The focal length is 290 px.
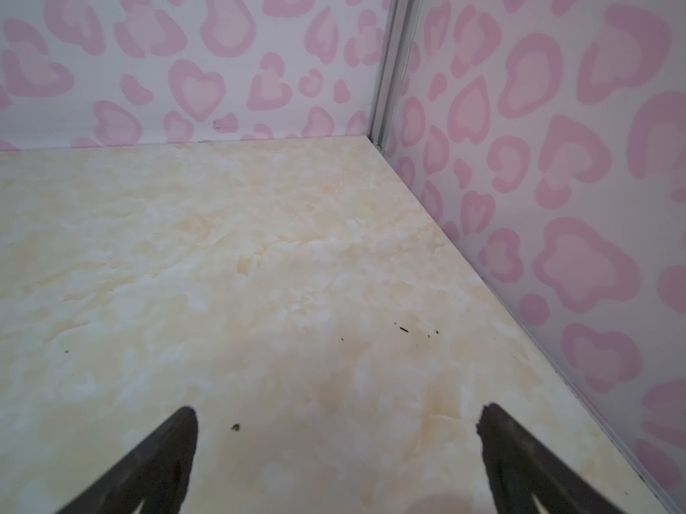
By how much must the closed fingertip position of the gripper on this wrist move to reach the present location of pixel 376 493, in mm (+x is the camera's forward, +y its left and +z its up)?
(86, -24, -88)

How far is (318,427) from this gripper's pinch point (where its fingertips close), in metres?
0.122

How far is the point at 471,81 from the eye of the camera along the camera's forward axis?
1.193 ft

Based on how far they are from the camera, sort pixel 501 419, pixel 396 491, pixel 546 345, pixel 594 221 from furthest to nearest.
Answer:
pixel 546 345 → pixel 594 221 → pixel 396 491 → pixel 501 419

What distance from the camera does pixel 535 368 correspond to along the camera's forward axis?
0.835 ft

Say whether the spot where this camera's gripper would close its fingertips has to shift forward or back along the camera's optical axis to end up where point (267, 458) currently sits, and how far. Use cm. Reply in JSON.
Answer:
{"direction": "forward", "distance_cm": 8.9}

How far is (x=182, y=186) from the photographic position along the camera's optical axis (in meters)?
0.349

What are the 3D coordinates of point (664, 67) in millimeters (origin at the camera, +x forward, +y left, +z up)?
(216, -235, 130)

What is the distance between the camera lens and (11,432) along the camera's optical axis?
17.2cm

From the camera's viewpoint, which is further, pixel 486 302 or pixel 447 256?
pixel 447 256

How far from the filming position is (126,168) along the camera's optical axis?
35.4 cm

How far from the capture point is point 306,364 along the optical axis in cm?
22.7

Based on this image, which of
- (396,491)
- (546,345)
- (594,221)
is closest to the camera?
(396,491)

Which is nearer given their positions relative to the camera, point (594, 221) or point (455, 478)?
point (455, 478)

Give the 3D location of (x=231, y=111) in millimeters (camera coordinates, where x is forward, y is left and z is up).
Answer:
(442, 173, 211)

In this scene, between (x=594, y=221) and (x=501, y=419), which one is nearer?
(x=501, y=419)

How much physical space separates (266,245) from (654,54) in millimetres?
349

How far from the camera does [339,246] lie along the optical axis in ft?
1.043

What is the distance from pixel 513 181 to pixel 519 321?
156mm

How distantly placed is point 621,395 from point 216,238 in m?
0.414

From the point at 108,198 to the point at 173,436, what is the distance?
1.109ft

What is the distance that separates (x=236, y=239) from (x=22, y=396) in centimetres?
18.6

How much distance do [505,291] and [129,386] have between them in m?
0.395

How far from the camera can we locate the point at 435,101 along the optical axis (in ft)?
1.388

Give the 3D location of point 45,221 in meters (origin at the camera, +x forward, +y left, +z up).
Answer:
(0.282, 0.300, 0.033)

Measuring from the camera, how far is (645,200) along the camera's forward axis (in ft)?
0.776

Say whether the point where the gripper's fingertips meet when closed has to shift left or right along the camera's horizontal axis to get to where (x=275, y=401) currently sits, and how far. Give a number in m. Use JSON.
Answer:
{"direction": "left", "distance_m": 0.046}
